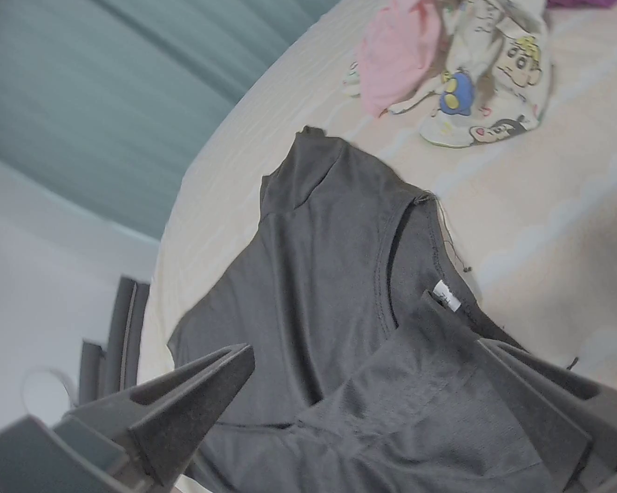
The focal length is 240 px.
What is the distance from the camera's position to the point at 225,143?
0.861 m

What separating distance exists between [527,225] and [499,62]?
13.0cm

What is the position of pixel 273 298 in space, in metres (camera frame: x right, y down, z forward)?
(-0.041, 0.059, 0.279)

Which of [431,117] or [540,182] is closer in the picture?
[540,182]

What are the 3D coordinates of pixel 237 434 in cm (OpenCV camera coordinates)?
(-9.3, 22.3, 25.0)

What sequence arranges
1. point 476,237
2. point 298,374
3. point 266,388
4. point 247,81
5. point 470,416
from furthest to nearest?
point 247,81, point 266,388, point 298,374, point 476,237, point 470,416

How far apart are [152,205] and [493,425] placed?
2.568 meters

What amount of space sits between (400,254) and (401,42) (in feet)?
0.715

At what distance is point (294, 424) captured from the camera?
19.8 centimetres

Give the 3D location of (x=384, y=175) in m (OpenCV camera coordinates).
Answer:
(0.066, -0.063, 0.200)

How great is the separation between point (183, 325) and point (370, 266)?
446 mm

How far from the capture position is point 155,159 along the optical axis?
5.546ft

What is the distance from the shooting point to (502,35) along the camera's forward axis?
111 millimetres

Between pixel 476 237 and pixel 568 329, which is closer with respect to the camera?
pixel 568 329

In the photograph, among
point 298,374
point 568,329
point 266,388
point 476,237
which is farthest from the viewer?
point 266,388

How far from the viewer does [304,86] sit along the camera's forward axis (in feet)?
1.574

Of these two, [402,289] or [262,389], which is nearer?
[402,289]

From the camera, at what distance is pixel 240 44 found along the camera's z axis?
1.098m

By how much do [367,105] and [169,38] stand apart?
59.95 inches

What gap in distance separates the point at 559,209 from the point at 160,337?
2.737 feet

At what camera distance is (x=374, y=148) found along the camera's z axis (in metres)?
0.241

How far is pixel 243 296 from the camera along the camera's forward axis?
0.335 metres

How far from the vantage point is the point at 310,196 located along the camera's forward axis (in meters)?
0.284
